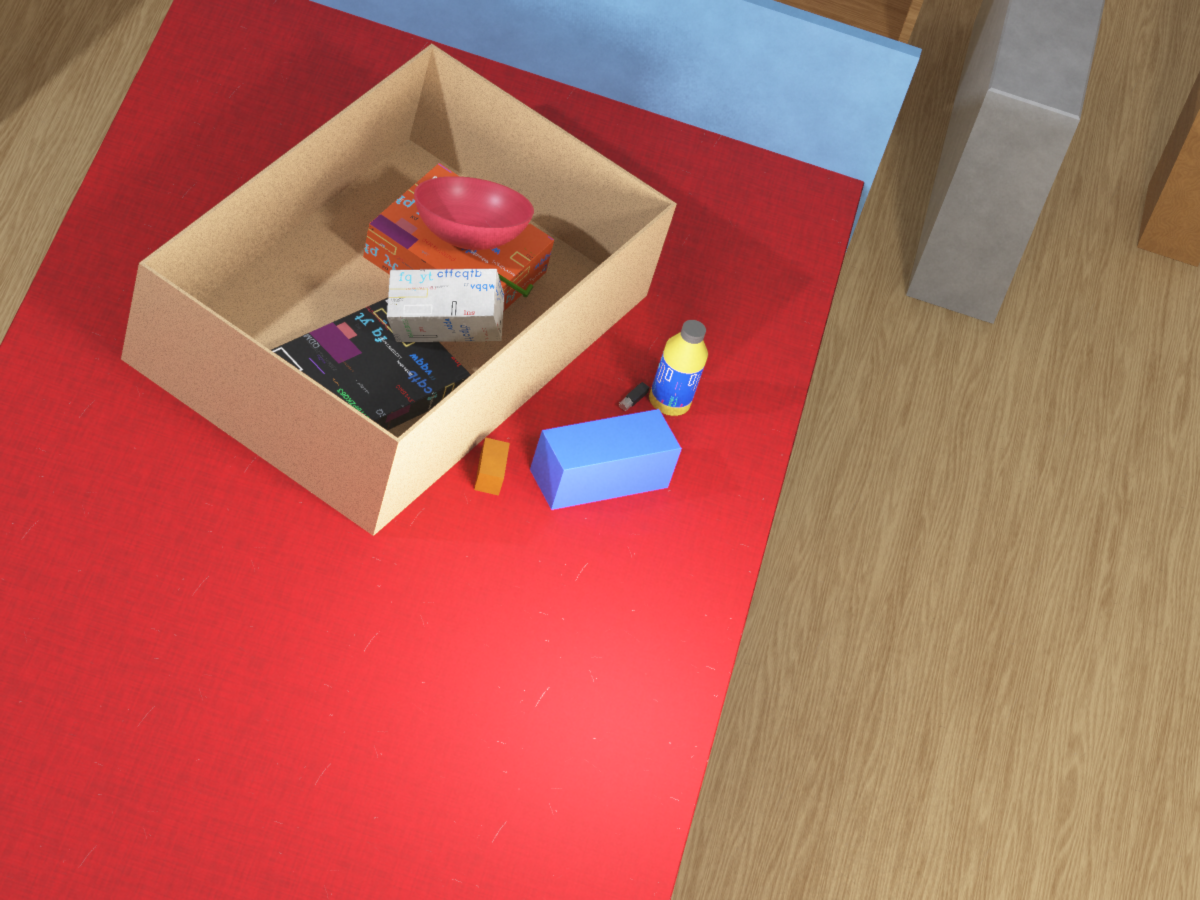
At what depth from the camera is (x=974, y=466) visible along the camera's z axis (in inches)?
235.96

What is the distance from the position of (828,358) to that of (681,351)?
1365 millimetres

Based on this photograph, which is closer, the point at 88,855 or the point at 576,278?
the point at 88,855

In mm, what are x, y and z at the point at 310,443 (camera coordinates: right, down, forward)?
(-349, -8, 4543)

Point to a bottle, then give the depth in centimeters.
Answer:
(680, 370), 475.9 centimeters

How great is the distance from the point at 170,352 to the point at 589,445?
0.527 meters

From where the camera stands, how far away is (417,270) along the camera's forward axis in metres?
4.700

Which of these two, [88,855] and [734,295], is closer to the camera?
[88,855]

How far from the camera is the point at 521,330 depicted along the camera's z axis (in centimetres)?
485.7

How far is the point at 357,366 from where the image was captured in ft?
15.425

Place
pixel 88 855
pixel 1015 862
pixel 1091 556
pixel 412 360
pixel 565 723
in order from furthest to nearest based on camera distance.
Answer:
pixel 1091 556 > pixel 1015 862 > pixel 412 360 > pixel 565 723 > pixel 88 855

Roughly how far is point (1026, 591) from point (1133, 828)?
1.498 feet

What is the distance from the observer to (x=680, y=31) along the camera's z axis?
509.9 centimetres

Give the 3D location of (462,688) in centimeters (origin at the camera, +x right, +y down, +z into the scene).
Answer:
(-16.2, 28.1, 443.6)

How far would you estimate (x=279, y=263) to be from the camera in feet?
15.885

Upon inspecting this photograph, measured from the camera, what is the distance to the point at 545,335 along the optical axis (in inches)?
184.56

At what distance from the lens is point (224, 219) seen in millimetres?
4682

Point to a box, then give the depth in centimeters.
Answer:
(605,459), 463.5 centimeters

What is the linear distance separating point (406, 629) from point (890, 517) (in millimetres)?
1559
